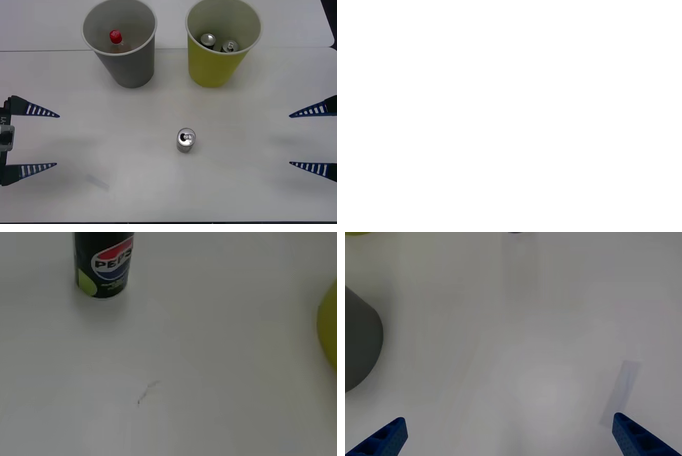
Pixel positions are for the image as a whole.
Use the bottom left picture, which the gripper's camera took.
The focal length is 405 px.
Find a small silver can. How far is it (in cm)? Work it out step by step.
Location: (105, 235)
Edges: (73, 235), (134, 235)
Size in the image = 134 − 73 = 61 px
Actual size ≈ 4.9 cm
Distance from the camera = focal length × actual size ÷ size in the image = 405 × 4.9 ÷ 61 = 32.5 cm
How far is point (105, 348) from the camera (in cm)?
36.3
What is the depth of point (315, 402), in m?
0.368
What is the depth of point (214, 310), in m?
0.393
